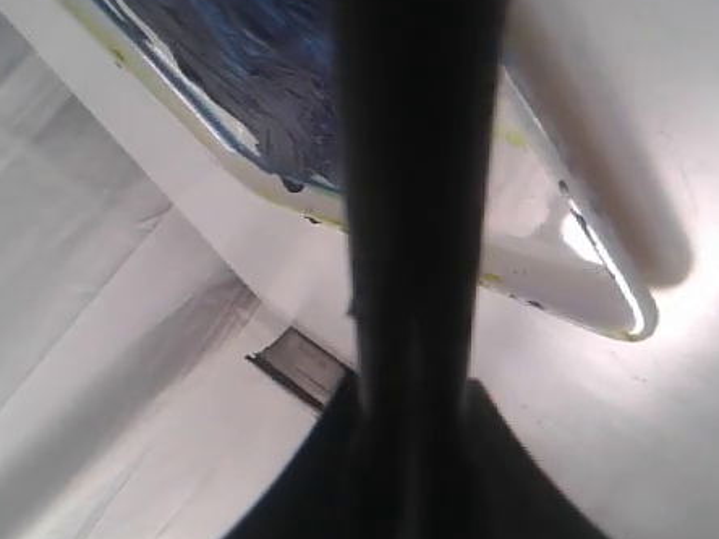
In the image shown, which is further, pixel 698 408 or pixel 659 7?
pixel 698 408

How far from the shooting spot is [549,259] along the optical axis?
0.243 metres

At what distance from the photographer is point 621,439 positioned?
372mm

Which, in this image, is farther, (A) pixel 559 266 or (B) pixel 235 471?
(B) pixel 235 471

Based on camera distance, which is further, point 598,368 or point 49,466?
point 49,466

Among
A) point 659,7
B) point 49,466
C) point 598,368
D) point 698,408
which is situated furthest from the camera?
point 49,466

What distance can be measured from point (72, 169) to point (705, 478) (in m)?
0.593

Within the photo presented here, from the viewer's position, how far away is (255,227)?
56.8 cm

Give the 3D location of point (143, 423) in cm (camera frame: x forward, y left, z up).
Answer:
(106.0, 27.7, -19.6)

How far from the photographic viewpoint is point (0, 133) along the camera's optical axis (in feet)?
2.148

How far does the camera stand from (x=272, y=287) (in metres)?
0.782

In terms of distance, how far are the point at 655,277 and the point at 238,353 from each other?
98.2 cm

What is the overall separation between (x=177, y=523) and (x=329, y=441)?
1.289m

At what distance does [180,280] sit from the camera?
0.954m

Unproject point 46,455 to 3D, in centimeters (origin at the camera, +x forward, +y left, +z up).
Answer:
(93.6, 35.0, -20.7)

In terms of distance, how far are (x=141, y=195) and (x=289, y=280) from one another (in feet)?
0.775

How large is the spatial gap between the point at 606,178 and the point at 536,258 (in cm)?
6.9

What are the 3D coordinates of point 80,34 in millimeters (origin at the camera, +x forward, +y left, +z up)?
(434, 150, 126)

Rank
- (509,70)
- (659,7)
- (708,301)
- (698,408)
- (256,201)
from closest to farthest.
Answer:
(659,7) → (509,70) → (708,301) → (698,408) → (256,201)

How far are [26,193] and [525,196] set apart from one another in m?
0.594

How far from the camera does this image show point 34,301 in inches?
31.03

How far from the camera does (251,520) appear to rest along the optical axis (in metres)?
0.078

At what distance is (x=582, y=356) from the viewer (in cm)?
30.9
